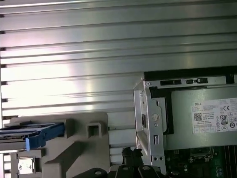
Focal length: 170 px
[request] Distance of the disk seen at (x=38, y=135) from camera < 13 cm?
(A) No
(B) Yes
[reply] A
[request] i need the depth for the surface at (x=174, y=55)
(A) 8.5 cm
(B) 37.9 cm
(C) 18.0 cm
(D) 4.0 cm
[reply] B
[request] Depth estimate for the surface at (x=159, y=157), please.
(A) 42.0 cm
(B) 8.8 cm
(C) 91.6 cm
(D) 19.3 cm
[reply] D
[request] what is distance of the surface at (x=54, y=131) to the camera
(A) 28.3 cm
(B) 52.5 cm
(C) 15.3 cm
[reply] A
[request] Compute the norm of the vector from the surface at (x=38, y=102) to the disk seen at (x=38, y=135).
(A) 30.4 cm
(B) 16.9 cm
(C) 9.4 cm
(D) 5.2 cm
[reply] B
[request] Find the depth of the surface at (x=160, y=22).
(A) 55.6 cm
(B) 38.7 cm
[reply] B
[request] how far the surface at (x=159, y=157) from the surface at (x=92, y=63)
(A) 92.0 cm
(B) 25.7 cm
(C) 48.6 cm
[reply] B
